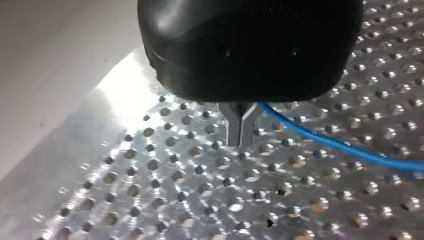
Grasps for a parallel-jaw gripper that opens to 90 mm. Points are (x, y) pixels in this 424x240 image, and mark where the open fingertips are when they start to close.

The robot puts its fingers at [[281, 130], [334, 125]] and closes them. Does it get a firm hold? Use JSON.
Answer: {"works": false, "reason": "finger_hits_object"}

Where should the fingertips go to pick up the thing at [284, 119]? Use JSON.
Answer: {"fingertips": [[270, 92], [296, 175]]}

